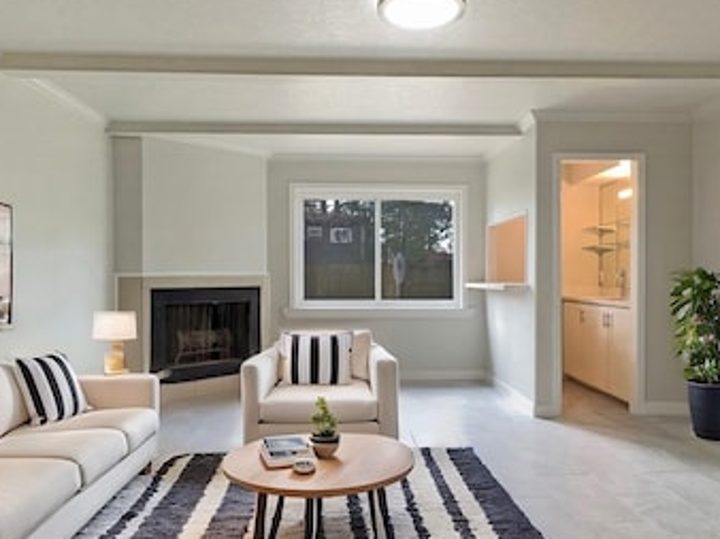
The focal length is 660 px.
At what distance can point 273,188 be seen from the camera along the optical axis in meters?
7.48

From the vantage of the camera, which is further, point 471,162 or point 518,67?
point 471,162

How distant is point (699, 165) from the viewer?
5.46 meters

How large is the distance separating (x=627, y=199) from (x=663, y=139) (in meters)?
1.59

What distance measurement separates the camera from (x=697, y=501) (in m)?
3.39

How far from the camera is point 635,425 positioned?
517 cm

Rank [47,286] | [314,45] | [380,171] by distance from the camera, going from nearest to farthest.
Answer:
[314,45] < [47,286] < [380,171]

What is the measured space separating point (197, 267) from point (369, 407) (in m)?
3.15

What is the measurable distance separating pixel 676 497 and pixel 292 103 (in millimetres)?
3865

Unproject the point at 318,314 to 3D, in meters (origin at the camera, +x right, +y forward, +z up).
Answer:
(-0.44, 7.42, -0.51)

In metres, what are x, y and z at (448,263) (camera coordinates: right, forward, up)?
(1.05, 7.62, 0.07)

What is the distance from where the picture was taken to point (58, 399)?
3814 millimetres

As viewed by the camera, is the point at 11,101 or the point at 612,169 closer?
the point at 11,101

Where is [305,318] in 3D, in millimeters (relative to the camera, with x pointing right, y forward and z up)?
(-586, 7430, -558)

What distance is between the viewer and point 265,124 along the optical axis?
5.99m

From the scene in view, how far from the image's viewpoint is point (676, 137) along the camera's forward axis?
218 inches

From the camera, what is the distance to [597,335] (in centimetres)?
659

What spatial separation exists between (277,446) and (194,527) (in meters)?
0.64

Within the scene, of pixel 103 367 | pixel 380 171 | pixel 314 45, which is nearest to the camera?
pixel 314 45

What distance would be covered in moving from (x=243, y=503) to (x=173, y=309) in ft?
10.9

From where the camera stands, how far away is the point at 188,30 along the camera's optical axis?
3829 millimetres

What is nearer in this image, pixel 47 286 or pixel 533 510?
pixel 533 510

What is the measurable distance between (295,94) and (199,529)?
3.15m
